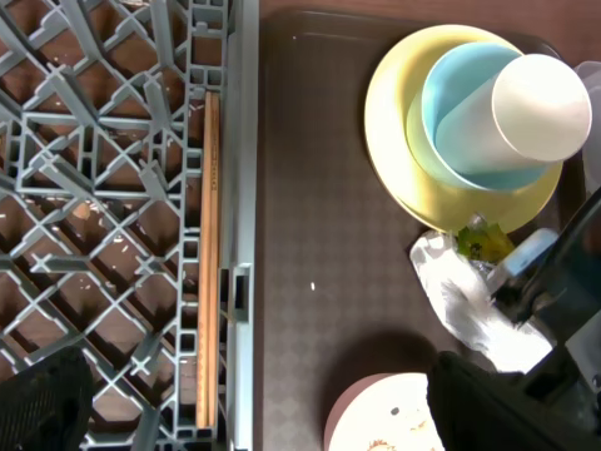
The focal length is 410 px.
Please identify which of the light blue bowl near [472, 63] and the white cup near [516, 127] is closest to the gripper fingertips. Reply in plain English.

The white cup — that one's closer.

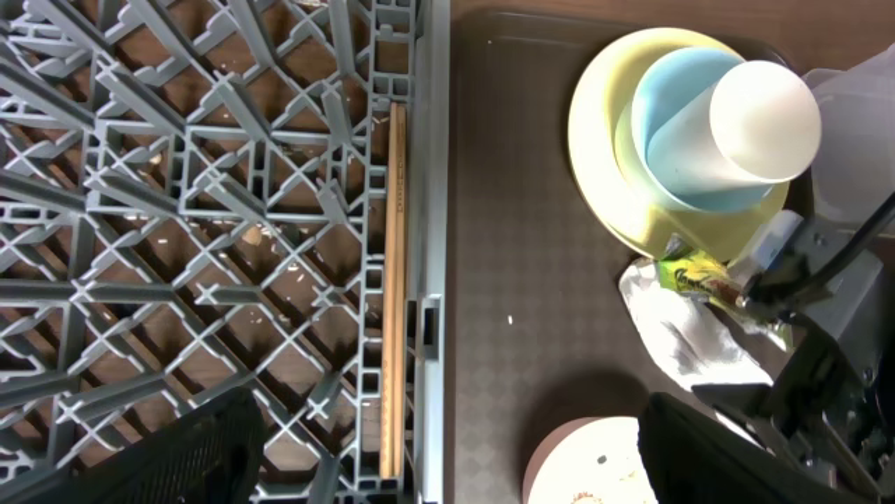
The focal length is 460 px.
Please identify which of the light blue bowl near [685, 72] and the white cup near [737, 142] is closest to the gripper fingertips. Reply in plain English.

The white cup — that one's closer.

